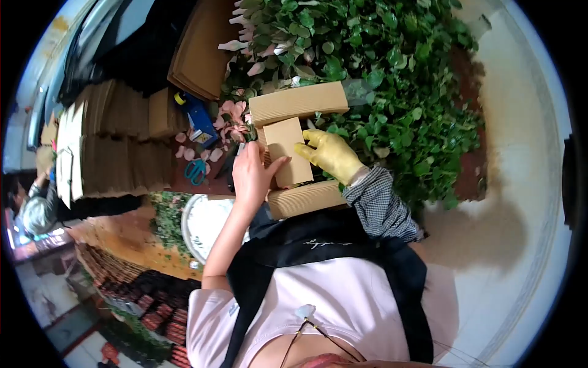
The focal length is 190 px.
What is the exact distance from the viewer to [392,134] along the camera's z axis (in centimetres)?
42.4

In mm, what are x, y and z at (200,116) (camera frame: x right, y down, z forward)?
(-296, -216, 539)

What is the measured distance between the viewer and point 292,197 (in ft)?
1.287

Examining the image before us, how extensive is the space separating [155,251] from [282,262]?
1936 mm

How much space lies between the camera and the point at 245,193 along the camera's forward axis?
14.24 inches

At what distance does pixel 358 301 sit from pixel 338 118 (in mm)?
368

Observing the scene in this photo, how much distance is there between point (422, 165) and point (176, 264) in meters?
2.016

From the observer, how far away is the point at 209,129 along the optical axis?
54.3 centimetres

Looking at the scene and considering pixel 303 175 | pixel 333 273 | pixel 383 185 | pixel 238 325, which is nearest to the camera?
pixel 238 325

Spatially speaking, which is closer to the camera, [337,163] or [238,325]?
[238,325]

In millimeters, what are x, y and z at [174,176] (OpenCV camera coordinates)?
(-414, -21, 579)

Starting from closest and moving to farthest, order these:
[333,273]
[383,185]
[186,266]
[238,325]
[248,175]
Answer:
1. [238,325]
2. [333,273]
3. [383,185]
4. [248,175]
5. [186,266]

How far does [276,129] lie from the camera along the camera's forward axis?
396 millimetres

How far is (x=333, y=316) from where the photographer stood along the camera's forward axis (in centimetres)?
17.8

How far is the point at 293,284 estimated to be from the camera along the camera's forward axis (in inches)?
9.13

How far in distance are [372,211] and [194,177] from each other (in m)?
0.541

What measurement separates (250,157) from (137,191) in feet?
1.228

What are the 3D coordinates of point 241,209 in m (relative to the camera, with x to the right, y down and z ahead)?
(-0.097, 0.054, 0.364)

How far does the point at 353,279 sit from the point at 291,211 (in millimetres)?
217

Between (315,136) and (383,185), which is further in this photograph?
(315,136)

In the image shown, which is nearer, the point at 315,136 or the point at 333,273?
the point at 333,273

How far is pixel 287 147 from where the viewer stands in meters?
0.396

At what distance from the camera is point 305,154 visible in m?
0.370
